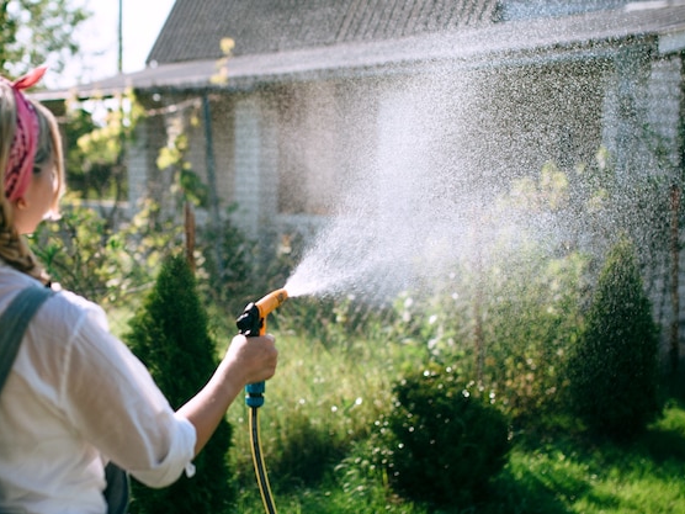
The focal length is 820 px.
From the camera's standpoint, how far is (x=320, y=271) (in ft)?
12.6

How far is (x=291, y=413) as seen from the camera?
4753 millimetres

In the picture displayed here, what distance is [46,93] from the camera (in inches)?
549

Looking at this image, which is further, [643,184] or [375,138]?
[375,138]

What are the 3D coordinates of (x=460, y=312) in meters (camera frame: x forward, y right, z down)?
(5.62, 0.81, 0.38)

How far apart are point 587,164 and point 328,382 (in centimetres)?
255

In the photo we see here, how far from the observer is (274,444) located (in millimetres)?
4637

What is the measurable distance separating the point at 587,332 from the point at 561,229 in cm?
91

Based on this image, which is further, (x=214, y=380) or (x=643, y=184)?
(x=643, y=184)

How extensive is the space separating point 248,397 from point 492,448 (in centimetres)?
237

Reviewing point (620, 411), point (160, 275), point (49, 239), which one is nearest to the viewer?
point (160, 275)

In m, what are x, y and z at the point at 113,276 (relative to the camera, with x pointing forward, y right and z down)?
(6.59, -1.86, 0.16)

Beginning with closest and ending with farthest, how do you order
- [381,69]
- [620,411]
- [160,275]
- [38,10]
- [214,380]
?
1. [214,380]
2. [160,275]
3. [620,411]
4. [381,69]
5. [38,10]

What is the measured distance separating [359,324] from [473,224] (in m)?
1.61

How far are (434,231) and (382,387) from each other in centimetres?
155

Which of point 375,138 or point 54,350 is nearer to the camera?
point 54,350

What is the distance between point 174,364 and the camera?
12.2 ft

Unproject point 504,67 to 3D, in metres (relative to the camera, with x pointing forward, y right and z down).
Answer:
(6.47, 1.28, -1.50)

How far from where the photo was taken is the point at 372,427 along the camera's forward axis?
15.4 ft

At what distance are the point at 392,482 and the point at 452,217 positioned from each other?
2476 mm

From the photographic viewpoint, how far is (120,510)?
66.1 inches

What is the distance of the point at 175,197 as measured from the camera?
454 inches

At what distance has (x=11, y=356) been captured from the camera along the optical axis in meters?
1.39
